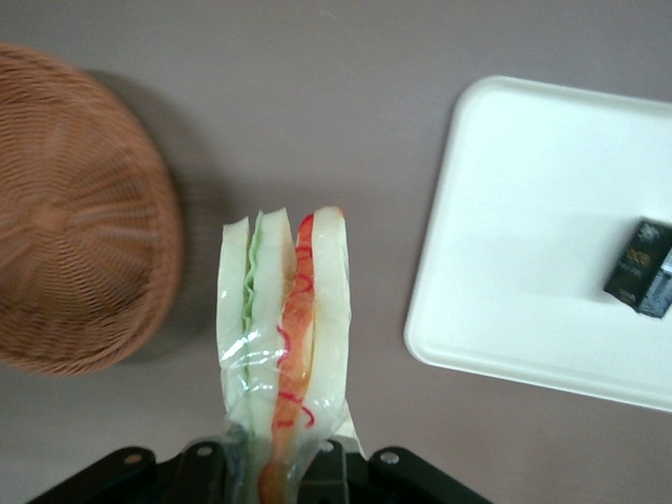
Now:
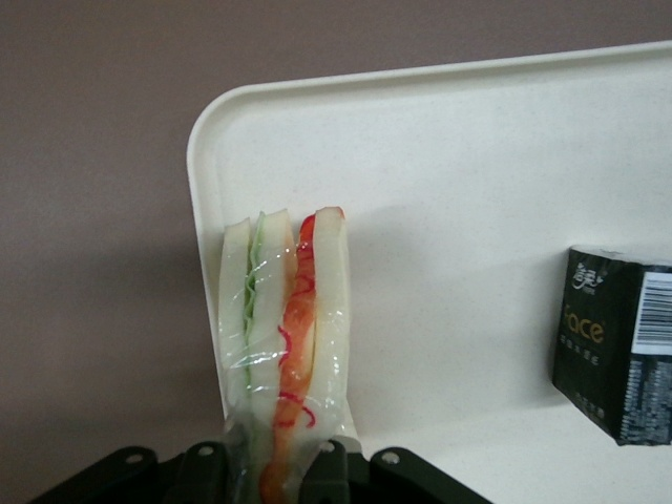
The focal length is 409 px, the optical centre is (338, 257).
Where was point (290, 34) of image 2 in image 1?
[531, 46]
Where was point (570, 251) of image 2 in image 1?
[641, 218]
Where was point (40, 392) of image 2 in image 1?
hidden
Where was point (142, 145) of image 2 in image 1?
[421, 87]
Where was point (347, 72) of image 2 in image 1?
[554, 78]
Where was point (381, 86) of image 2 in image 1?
[572, 92]
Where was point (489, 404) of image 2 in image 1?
[562, 290]
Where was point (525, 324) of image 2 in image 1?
[599, 251]
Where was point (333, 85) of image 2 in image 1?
[545, 84]
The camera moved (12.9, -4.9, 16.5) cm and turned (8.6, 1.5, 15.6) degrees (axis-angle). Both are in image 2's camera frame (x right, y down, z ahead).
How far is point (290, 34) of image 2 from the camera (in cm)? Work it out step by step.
Same point in image 1: (531, 46)
Lens distortion: small
With the camera's turn undone = (531, 46) rotated by (-8.6, -1.5, -15.6) degrees = (455, 81)
Disparity in x = 455 - 290 = 165 px
Pixels from centre = 455 - 338 = 117 px
Depth = (focal length * move right - pixels from centre * move ahead) / disparity = (409 * 12.9 - 117 * 16.5) / 165 = (5276.1 - 1930.5) / 165 = 3345.6 / 165 = 20.3 cm
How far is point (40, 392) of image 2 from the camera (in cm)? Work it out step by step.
Same point in image 1: hidden, so can't triangulate
Depth ≈ 22.6 cm
